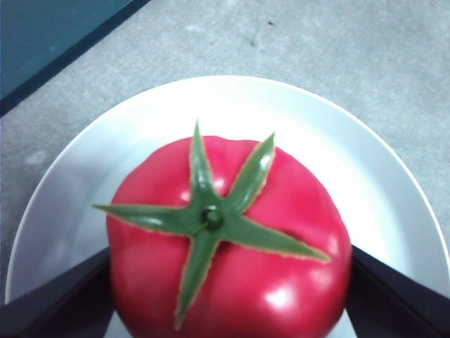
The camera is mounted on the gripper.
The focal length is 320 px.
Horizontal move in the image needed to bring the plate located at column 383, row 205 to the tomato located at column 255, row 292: left.
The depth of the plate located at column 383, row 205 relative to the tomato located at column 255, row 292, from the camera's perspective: farther.
